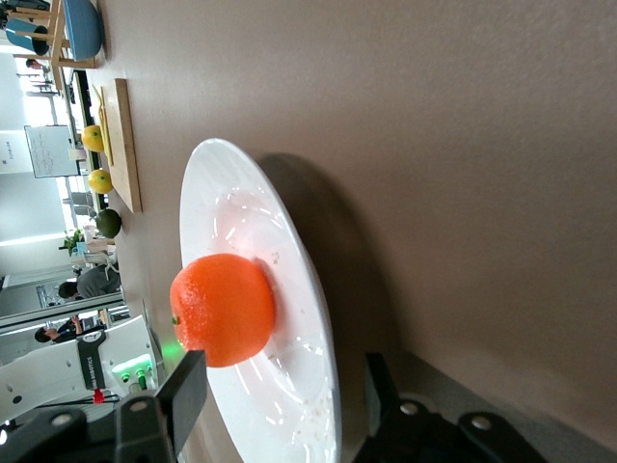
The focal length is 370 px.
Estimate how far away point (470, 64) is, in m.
0.11
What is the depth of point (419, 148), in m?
0.13
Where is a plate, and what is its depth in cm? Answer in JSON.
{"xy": [289, 386], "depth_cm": 24.7}
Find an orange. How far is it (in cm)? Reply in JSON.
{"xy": [224, 310], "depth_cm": 22.0}
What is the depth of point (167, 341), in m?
0.69
